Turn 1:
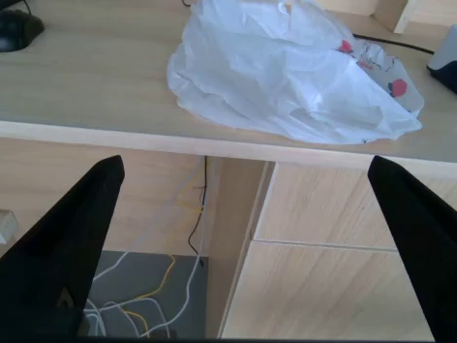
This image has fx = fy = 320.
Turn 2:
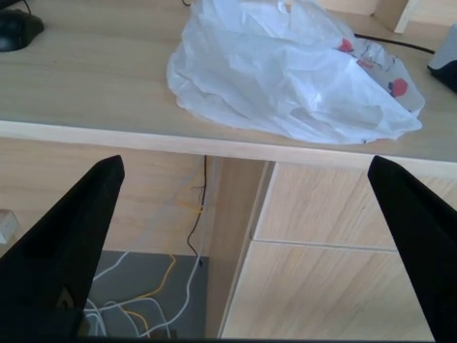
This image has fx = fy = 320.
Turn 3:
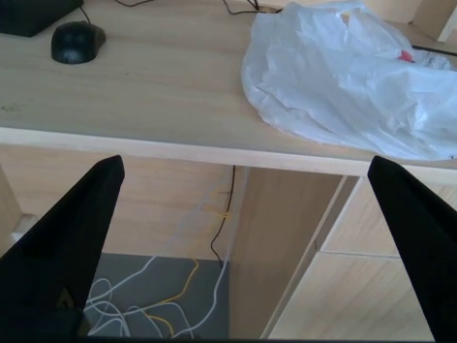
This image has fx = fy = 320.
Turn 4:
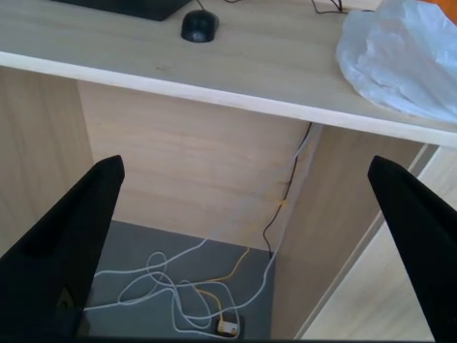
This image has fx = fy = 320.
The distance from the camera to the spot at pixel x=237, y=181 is 42 in.
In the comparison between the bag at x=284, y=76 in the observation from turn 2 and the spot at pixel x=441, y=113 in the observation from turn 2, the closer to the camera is the bag at x=284, y=76 in the observation from turn 2.
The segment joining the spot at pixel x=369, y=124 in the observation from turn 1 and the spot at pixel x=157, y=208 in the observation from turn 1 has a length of 35 in.
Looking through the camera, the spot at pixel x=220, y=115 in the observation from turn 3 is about 13 in away.
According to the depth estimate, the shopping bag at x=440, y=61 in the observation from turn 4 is 13 in from the camera.
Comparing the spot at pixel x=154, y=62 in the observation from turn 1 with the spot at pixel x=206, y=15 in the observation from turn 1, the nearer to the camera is the spot at pixel x=206, y=15 in the observation from turn 1.
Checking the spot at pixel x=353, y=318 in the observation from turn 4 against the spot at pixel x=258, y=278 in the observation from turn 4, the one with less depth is the spot at pixel x=353, y=318 in the observation from turn 4.
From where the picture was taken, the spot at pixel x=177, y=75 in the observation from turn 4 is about 15 in away.
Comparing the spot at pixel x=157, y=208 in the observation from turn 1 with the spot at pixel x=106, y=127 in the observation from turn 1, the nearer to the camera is the spot at pixel x=106, y=127 in the observation from turn 1.
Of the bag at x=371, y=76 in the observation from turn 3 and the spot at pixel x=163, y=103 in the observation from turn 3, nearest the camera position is the bag at x=371, y=76 in the observation from turn 3.
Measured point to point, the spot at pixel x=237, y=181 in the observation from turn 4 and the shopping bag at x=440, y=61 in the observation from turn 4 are 31 in apart.
